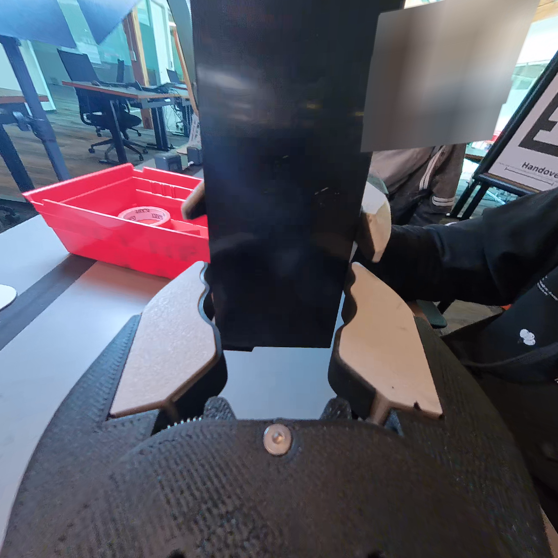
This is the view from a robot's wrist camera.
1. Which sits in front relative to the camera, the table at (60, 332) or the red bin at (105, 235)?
table
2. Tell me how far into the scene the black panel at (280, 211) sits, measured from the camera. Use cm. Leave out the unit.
11
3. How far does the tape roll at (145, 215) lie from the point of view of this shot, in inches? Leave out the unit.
20
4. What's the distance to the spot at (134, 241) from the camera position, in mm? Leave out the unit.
339
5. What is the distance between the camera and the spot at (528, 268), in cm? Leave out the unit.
31
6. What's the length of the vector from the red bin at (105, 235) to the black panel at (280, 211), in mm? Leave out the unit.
354
